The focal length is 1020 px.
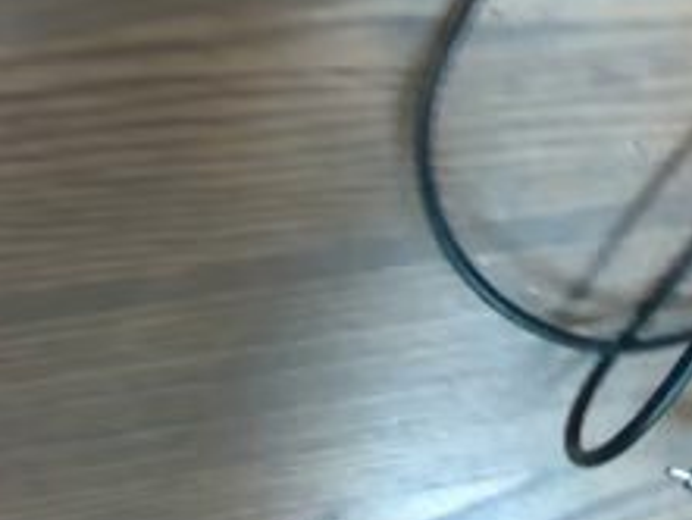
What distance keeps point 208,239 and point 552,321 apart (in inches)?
4.31

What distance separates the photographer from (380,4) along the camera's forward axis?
0.977 feet

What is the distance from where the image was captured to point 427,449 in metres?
0.346

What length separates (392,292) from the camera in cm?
32.7

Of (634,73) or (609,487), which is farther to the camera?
(609,487)

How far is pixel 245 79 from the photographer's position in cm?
30.6

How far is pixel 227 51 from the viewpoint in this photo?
30.4cm

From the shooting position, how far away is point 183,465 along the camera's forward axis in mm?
348

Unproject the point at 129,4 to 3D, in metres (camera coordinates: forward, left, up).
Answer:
(0.301, 0.057, 0.071)

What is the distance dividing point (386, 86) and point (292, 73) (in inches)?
1.06

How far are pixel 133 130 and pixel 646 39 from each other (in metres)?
0.152

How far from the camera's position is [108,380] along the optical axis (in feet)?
1.112

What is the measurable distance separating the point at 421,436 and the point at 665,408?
3.22 inches

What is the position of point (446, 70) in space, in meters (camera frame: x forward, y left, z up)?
(0.303, -0.030, 0.056)

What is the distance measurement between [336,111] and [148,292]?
0.079 m

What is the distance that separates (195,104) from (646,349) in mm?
161

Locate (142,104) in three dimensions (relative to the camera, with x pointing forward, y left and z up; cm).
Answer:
(31.0, 5.5, 4.4)

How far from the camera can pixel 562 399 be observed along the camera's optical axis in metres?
0.339

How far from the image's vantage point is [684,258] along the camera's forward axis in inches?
12.61
